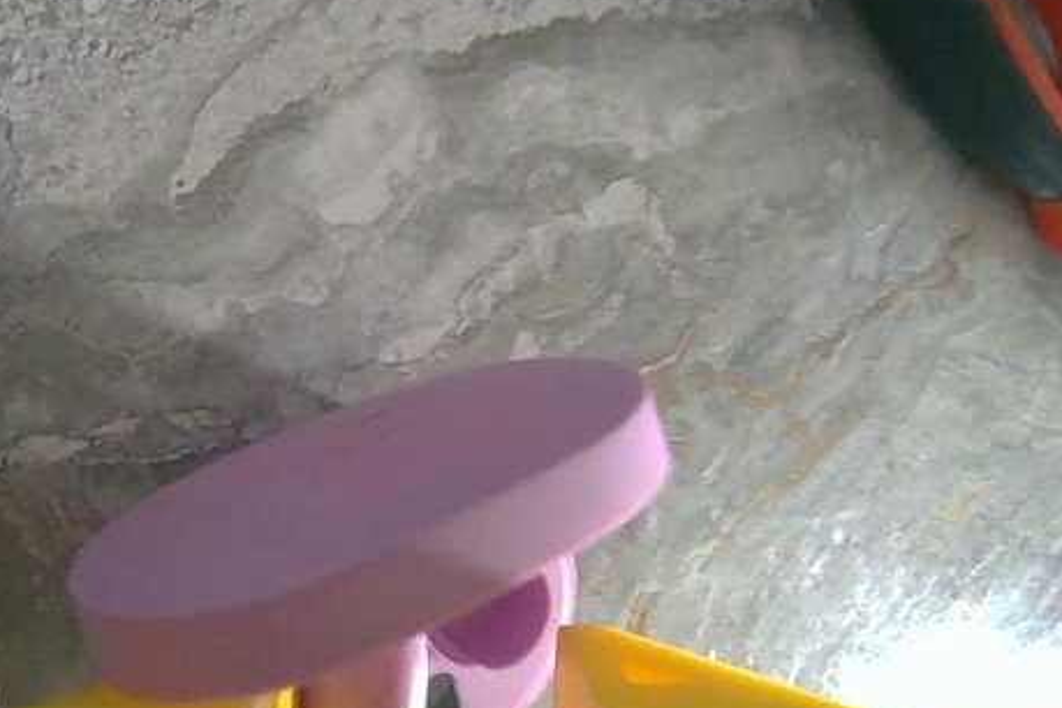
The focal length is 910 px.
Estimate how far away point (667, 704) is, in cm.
7.2
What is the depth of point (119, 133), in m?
0.11
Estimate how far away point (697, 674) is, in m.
0.08
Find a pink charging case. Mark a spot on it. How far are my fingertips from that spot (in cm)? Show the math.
Where the fingertips would meet: pixel (422, 678), depth ≈ 9.3 cm
Pink charging case: pixel (369, 561), depth ≈ 6.7 cm
Ahead = object depth - fingertip depth = 6.7 - 9.3 = -2.6 cm
Right of the fingertips ≈ -0.4 cm
Down from the fingertips ≈ -1.8 cm
Straight-line distance = √(ahead² + right² + down²) = √((-2.6)² + (-0.4)² + (-1.8)²) = 3.2 cm
